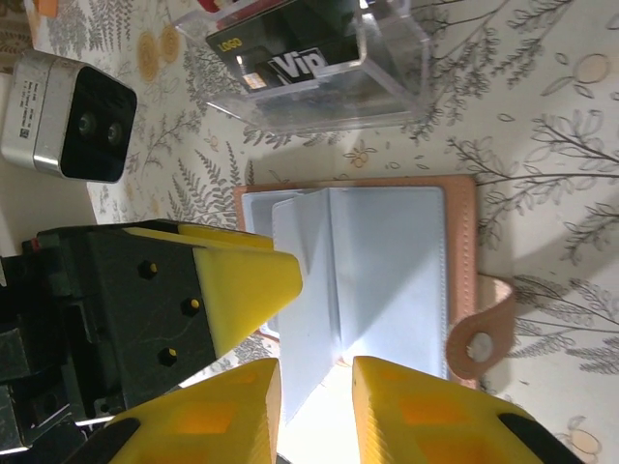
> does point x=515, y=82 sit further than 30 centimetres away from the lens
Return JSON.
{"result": false}
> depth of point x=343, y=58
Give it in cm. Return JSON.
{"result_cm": 14.6}
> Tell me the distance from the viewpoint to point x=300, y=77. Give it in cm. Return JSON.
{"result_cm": 16.7}
